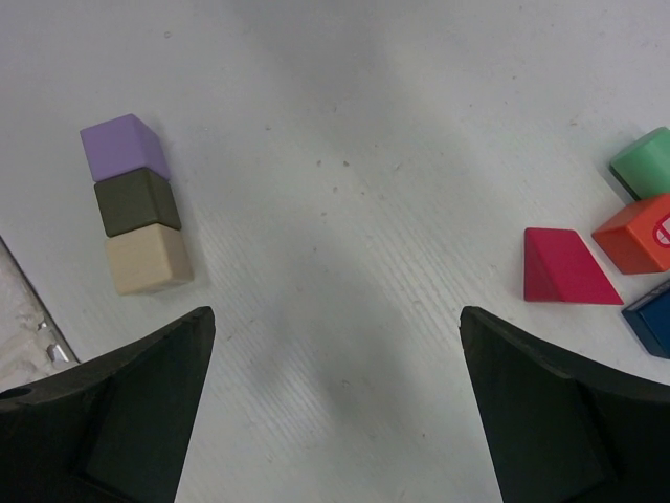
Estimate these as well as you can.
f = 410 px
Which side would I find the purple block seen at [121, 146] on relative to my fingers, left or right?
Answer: Should be left.
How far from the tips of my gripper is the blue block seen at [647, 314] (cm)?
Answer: 17.1 centimeters away.
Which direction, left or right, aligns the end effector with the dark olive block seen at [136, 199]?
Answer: It's left for the dark olive block seen at [136, 199].
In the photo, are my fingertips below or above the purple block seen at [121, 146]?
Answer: In the photo, the fingertips are below the purple block seen at [121, 146].
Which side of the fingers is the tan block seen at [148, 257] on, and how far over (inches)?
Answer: That's 3.7 inches to the left.
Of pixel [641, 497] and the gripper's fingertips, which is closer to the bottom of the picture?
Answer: Pixel [641, 497] is closer to the bottom edge than the gripper's fingertips.
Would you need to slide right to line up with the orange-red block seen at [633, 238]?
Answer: Yes.
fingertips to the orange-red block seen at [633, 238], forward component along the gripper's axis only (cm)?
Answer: Around 5.4 centimeters forward.
